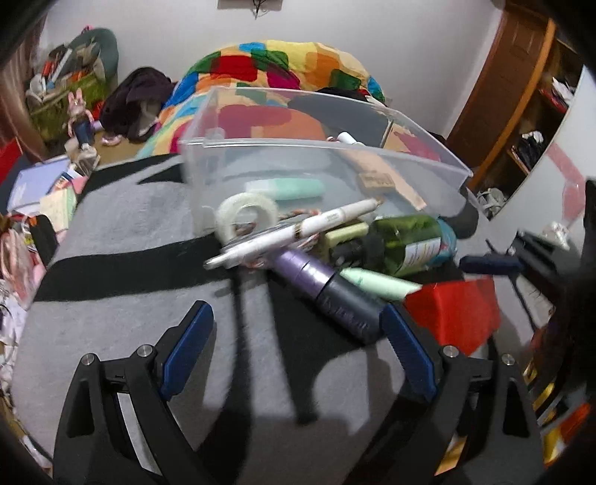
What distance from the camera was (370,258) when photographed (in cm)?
14.6

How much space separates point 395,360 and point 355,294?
0.181ft

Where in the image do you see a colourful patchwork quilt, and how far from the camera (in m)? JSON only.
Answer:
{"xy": [276, 71], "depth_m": 0.632}

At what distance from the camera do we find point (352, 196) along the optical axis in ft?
0.585

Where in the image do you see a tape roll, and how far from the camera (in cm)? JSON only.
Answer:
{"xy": [246, 216], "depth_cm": 13.6}

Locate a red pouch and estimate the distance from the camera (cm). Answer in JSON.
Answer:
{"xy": [453, 313], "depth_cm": 11.1}

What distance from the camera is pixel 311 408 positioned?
99 millimetres

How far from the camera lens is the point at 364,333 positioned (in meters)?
0.118

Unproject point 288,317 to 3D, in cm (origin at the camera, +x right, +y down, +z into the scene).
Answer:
(-0.6, 4.7, 13.5)

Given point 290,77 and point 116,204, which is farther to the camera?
point 290,77

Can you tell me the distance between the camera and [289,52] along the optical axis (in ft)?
2.076

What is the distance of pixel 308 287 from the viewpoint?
0.130 meters

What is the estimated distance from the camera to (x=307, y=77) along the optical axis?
2.267ft

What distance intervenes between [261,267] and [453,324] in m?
0.130

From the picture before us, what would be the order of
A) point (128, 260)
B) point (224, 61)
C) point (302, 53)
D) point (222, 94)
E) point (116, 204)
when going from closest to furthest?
point (128, 260) < point (116, 204) < point (222, 94) < point (224, 61) < point (302, 53)

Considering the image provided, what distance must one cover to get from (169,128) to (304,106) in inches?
13.10

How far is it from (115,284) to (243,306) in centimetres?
9.6

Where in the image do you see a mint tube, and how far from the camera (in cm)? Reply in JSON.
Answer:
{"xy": [287, 188], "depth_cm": 16.0}

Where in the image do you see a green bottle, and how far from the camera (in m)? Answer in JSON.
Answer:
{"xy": [402, 243], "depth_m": 0.143}

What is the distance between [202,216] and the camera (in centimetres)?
15.9

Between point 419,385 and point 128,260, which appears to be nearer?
point 419,385

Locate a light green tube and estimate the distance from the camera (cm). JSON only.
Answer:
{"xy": [376, 284], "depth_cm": 14.5}

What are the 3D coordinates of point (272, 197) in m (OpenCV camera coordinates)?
(-0.019, -0.031, 0.164)
